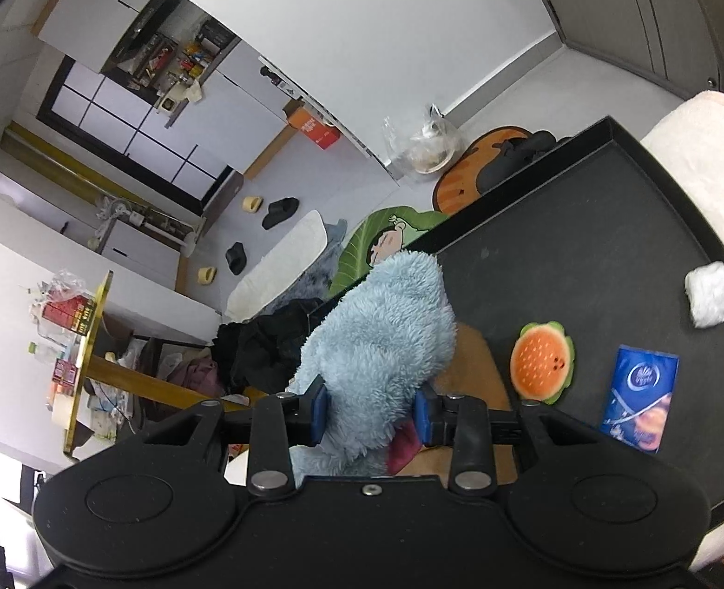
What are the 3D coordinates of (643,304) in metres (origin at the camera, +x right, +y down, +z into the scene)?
(0.214, 0.007, 0.200)

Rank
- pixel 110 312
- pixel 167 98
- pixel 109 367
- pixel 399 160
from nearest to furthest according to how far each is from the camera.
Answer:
pixel 109 367
pixel 399 160
pixel 110 312
pixel 167 98

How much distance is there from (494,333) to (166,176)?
3.031 meters

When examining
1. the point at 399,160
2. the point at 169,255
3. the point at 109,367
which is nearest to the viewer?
the point at 109,367

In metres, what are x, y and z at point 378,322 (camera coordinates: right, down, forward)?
(0.007, 0.011, 0.133)

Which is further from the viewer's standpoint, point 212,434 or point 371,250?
point 371,250

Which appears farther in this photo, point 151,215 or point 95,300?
point 151,215

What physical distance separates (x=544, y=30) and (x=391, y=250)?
1057 mm

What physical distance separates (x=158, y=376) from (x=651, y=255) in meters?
1.636

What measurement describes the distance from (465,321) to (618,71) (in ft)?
3.797

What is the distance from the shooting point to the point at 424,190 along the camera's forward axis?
3.650 feet

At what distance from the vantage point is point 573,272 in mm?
249

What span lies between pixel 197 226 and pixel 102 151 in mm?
1133

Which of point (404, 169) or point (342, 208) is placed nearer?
point (404, 169)

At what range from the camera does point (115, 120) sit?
77.92 inches

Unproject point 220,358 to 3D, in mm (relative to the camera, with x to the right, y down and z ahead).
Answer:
(-615, 278, 1404)

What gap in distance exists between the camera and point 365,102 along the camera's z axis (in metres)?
0.990

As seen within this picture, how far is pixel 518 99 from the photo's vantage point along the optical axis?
3.210 ft

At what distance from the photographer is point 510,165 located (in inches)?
31.81

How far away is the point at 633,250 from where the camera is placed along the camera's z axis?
0.216 m

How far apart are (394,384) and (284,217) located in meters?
1.616

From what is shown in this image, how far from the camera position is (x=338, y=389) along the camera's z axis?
0.122 metres

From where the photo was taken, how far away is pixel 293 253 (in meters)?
1.461
